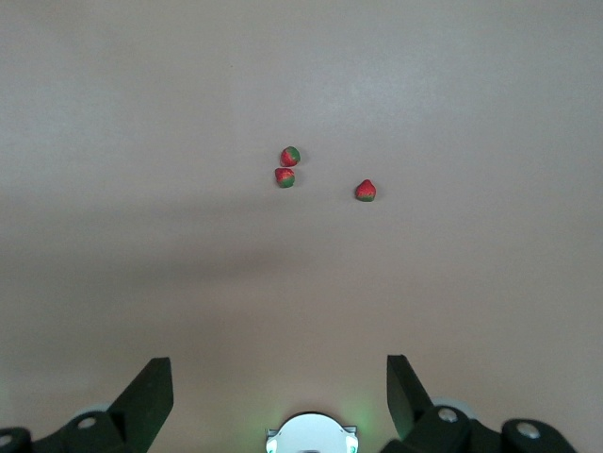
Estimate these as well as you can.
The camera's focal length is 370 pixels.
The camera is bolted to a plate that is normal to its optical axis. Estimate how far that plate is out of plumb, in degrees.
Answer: 75
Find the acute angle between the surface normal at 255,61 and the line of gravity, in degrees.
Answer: 0
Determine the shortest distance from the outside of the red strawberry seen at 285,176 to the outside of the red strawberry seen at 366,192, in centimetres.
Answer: 10
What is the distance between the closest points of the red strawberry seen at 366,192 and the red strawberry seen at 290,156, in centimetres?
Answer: 11
